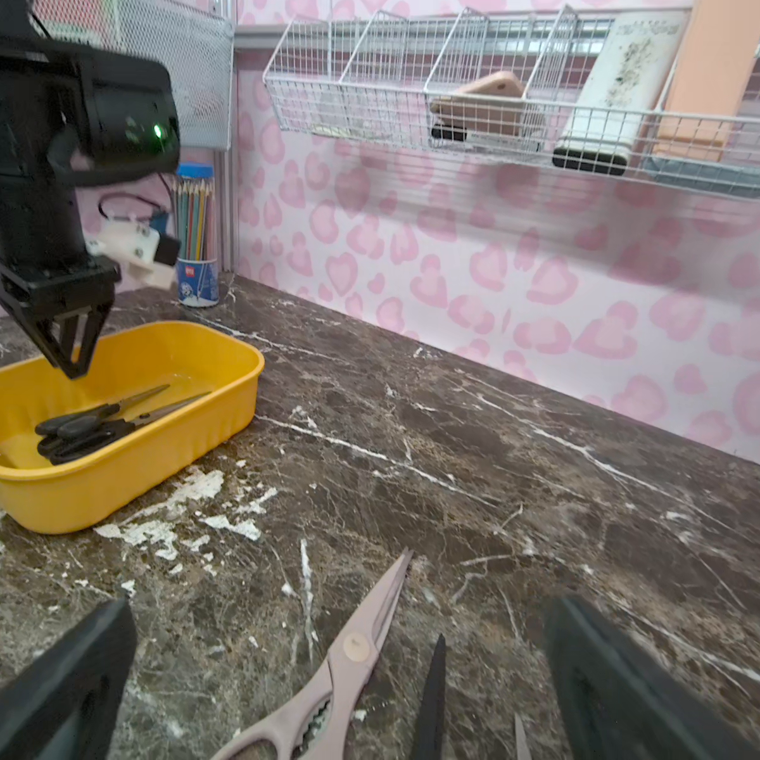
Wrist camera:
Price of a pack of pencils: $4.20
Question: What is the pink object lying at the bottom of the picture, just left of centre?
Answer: It is a pair of scissors.

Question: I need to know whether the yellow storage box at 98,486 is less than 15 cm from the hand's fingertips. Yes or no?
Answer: no

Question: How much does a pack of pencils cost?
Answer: A pack of pencils costs $4.20.

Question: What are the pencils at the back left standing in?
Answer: A blue and white cup

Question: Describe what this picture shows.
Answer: A black robot arm hangs over a yellow bin on a dark marble-patterned surface, with scissors in the foreground and wire baskets on a pink heart-patterned wall.

